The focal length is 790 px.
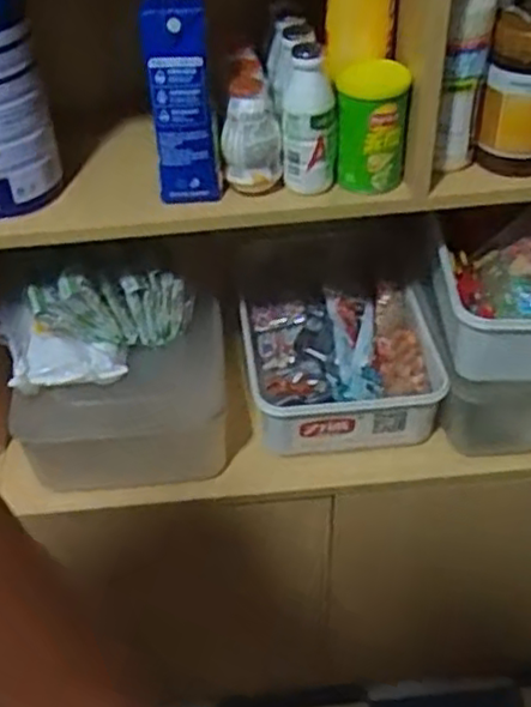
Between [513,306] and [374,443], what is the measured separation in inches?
8.93

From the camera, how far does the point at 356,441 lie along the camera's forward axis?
0.934 m

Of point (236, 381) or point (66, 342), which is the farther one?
point (236, 381)

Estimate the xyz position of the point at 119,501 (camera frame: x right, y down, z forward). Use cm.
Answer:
(-17.4, 17.6, 93.5)

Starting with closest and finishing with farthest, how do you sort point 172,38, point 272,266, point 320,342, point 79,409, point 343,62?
1. point 172,38
2. point 343,62
3. point 79,409
4. point 320,342
5. point 272,266

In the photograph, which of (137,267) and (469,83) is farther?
(137,267)

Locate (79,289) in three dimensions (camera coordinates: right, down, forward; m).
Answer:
(-0.206, -0.071, 0.864)

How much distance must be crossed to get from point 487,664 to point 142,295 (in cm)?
79.7

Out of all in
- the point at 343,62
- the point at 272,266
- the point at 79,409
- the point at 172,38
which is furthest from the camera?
the point at 272,266

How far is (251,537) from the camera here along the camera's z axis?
0.971 m

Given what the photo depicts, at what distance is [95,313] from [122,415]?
12.0 centimetres

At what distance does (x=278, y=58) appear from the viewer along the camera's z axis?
81.1cm

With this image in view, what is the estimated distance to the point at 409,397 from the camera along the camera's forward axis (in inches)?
35.51

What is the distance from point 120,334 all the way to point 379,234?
41.8 cm

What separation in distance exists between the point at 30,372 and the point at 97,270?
13.9cm

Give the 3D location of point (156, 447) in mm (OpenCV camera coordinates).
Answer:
(-125, 108, 900)

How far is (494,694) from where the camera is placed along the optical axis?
54.73 inches

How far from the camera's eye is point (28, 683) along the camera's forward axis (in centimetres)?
33.6

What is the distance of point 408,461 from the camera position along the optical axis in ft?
3.094

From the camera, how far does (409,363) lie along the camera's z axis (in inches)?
37.81

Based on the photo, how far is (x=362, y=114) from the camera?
74.1 centimetres

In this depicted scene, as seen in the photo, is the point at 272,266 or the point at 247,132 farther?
the point at 272,266

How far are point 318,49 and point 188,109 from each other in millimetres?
130
